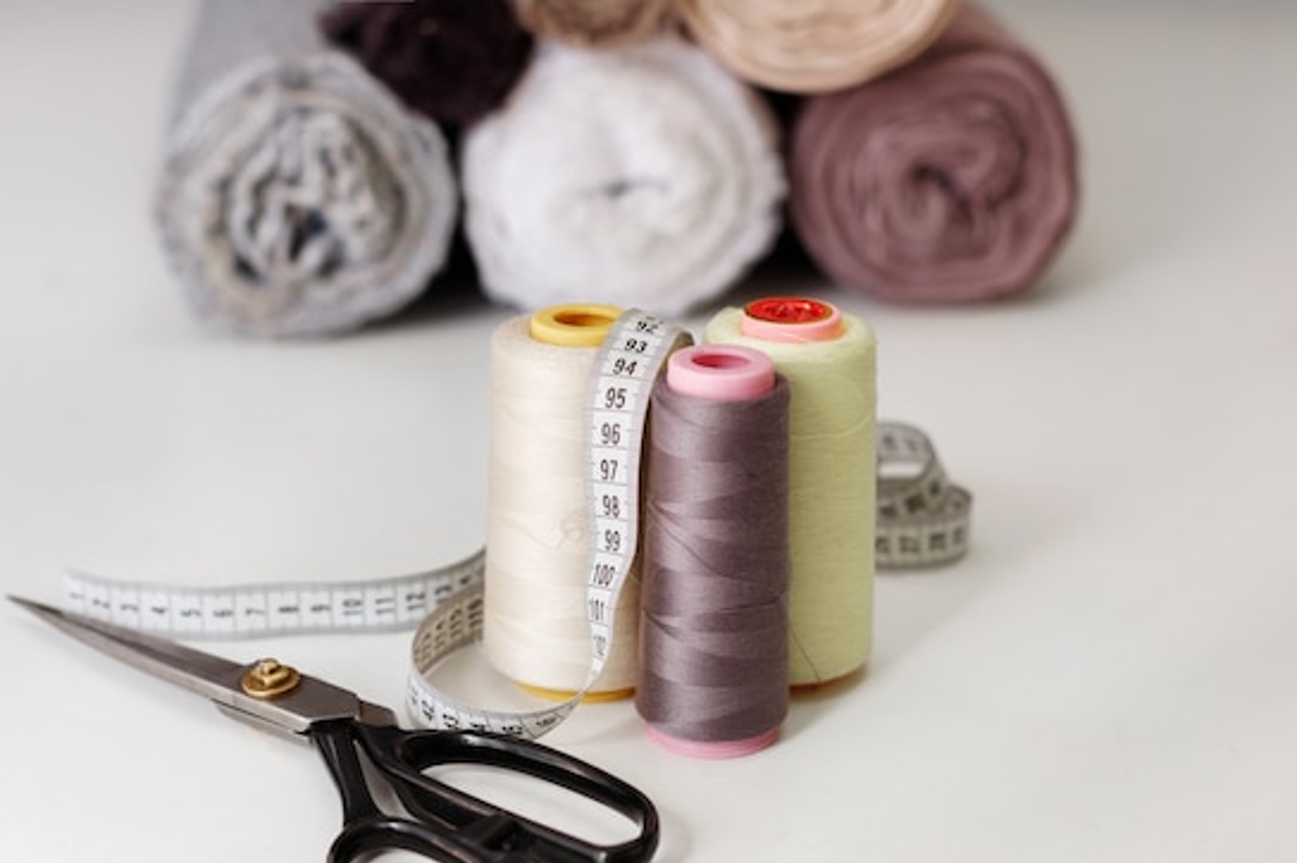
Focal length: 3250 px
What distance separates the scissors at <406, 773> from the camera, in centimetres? 87.7 cm from the camera.
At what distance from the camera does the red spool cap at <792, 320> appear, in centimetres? Its depth is about 95.1 cm.
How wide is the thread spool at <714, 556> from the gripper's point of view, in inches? It measures about 1.6 in.
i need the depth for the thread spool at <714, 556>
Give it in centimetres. 90.8 cm or so.
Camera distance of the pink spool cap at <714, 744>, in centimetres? Maybe 92.3 cm.
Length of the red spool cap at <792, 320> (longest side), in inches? Looks like 1.2 in.
